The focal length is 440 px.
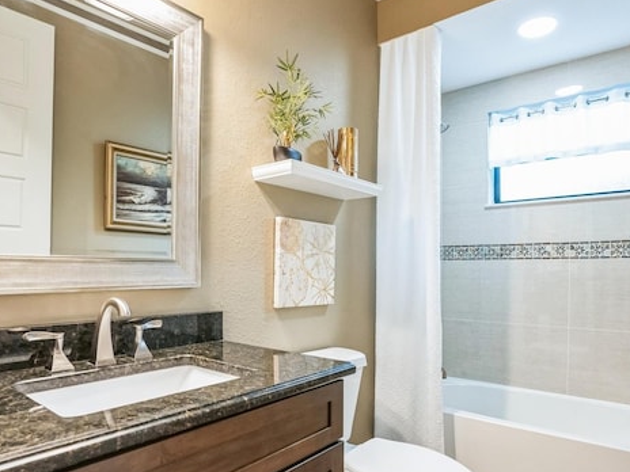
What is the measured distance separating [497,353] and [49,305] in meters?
2.58

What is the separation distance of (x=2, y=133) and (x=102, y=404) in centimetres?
71

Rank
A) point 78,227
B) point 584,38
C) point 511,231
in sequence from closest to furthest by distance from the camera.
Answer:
point 78,227 → point 584,38 → point 511,231

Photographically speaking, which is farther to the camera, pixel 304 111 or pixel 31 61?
pixel 304 111

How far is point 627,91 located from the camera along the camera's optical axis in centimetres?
251

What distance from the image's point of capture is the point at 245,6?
172 centimetres

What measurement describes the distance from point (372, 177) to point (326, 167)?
0.40 m

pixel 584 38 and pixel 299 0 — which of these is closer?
pixel 299 0

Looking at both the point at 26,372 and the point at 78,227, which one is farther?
the point at 78,227

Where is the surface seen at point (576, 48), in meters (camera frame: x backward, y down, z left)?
(-2.50, -1.05, -1.47)

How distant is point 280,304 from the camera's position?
5.79 feet

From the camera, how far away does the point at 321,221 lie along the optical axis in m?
2.05

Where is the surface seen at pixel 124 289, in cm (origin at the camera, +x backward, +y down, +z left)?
(-128, 16, 56)

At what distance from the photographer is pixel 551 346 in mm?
2624

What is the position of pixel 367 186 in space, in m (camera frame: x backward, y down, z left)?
(-2.00, -0.22, -0.24)

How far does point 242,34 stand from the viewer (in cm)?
170

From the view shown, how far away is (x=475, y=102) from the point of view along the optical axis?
301cm

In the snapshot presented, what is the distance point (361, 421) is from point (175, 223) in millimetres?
1475

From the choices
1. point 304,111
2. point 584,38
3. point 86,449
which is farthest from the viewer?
point 584,38

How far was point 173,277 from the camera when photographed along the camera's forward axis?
55.1 inches

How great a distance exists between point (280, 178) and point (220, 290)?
482mm

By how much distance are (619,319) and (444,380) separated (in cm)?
107

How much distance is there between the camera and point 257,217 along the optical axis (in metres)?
1.72
